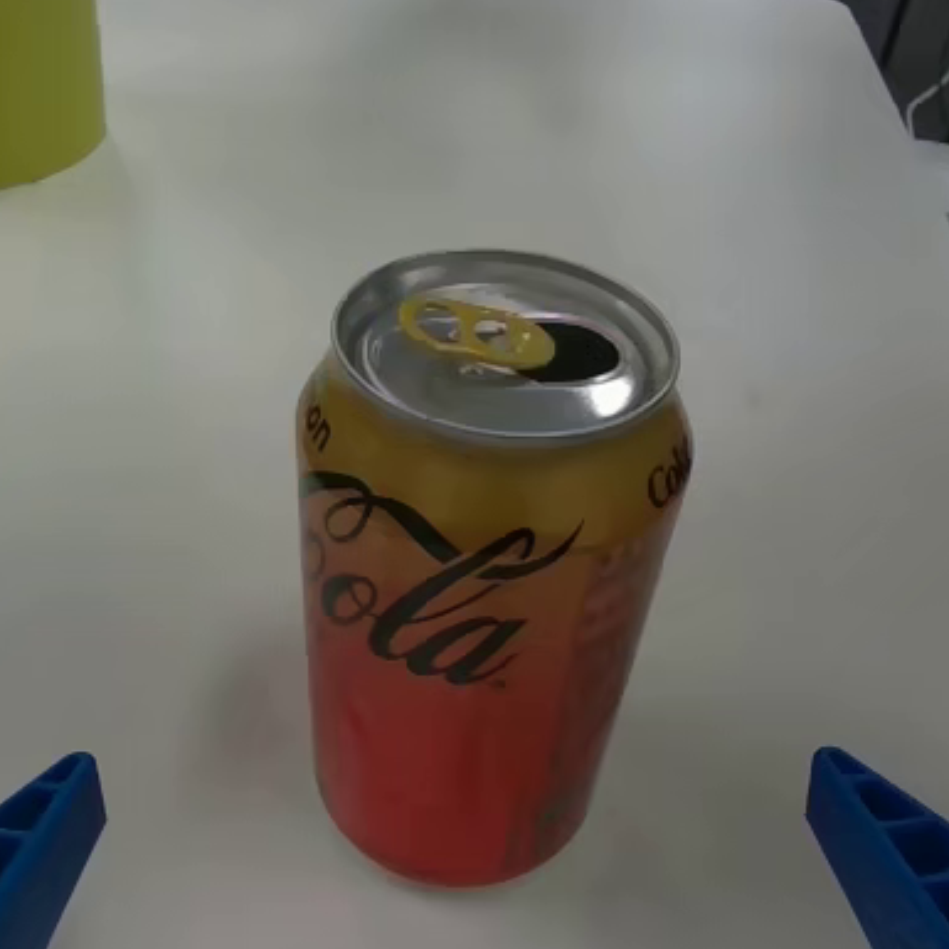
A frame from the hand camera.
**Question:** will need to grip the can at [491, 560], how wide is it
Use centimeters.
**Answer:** 6.3 cm

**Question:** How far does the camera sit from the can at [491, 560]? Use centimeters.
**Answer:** 14.5 cm

